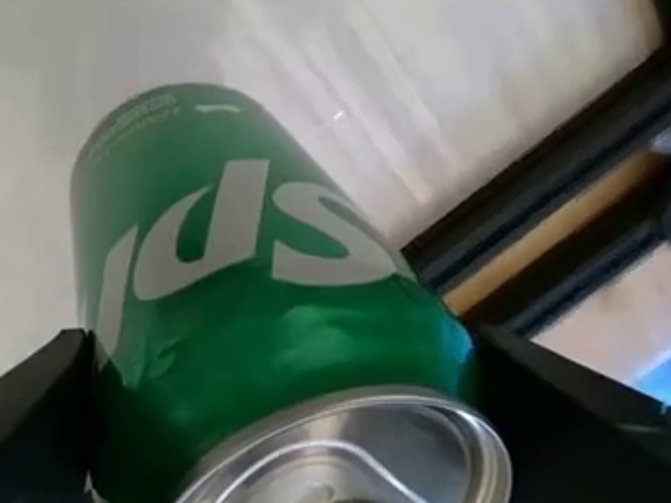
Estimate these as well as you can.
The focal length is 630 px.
How distant is the surface at (322, 400) from the surface at (143, 303)? (in centimeters)
Answer: That's roughly 3.0 cm.
how far away is the surface at (615, 425) from the camera in this shot
(in centimeters)
Answer: 7.9 cm from the camera.
I'm wondering how far the surface at (41, 293) is from the surface at (473, 184). (in centimeters)
Answer: Just about 17.7 cm.
Please report the distance between the lens and the surface at (322, 400). (in centimeters)
Answer: About 7.5 cm from the camera.
Say which is nearer to the lens: the surface at (30, 51) or the surface at (41, 293).
Answer: The surface at (30, 51) is closer to the camera.
I need the actual distance from the surface at (30, 51) to the surface at (615, 425), not the on-screen one. (in centimeters)
Answer: I'd say 18.5 cm.
